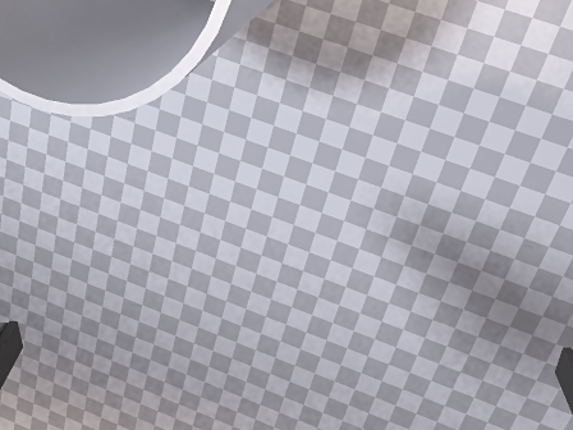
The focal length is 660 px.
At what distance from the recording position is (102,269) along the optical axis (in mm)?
317

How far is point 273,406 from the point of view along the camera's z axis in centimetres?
32.2

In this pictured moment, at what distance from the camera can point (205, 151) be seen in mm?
279

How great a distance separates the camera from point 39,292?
1.094 ft

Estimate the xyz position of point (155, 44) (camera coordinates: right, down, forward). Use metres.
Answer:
(-0.040, -0.052, 0.199)

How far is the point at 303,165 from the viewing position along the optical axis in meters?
0.27

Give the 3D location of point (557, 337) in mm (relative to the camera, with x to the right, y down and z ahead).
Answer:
(111, 50, 270)

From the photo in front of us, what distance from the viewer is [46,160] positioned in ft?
0.99

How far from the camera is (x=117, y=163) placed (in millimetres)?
292

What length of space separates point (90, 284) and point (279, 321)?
9.6 cm

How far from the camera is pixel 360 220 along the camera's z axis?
0.894ft

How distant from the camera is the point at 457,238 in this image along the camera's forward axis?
0.26m

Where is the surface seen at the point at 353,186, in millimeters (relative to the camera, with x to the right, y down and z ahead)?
(27, -12, 267)
